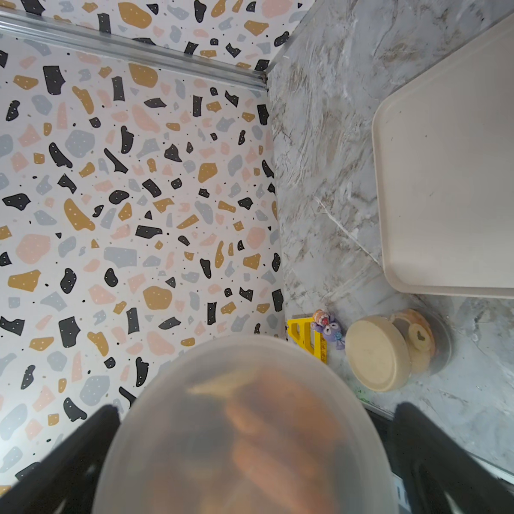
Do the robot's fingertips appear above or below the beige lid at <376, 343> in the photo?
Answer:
below
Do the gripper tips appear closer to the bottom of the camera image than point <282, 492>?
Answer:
no
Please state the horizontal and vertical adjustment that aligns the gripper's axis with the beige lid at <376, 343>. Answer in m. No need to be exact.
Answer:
right: 0.14 / down: 0.15
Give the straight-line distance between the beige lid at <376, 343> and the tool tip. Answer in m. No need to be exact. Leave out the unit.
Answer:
0.28
